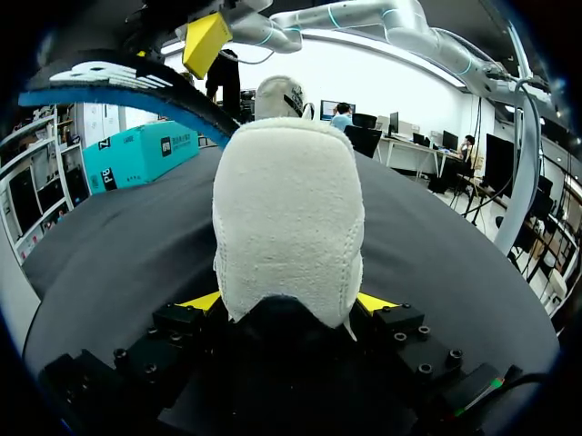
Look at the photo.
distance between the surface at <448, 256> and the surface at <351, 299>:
19.1 centimeters.
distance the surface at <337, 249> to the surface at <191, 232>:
19.8 centimeters.
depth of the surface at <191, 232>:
20.8 centimeters.
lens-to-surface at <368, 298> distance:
9.1 centimeters.
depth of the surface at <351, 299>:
7.1 centimeters.
